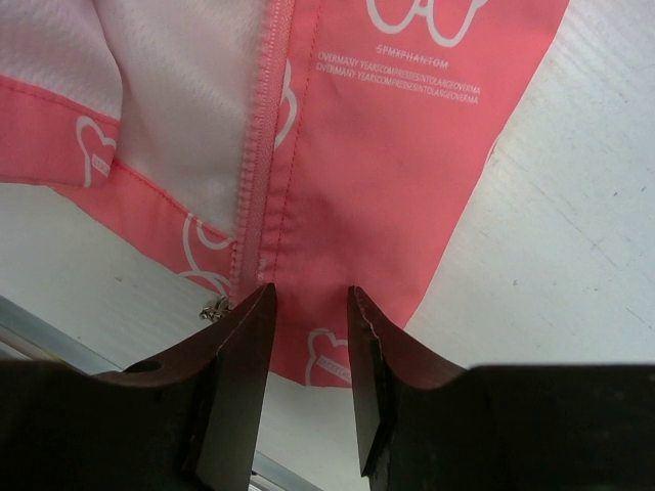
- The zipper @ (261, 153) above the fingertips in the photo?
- Yes.
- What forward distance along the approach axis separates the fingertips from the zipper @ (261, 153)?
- 3.3 cm in the pointing direction.
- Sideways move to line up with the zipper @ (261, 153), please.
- 1.7 cm left, approximately.
